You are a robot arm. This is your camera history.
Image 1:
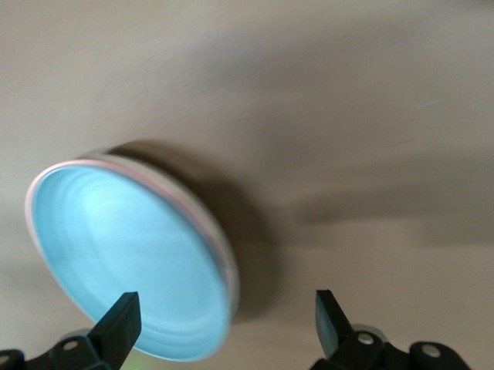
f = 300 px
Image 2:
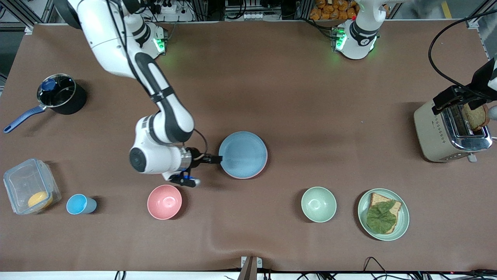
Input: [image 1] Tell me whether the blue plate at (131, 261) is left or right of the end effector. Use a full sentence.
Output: With the gripper as reference, the blue plate at (131, 261) sits to the left.
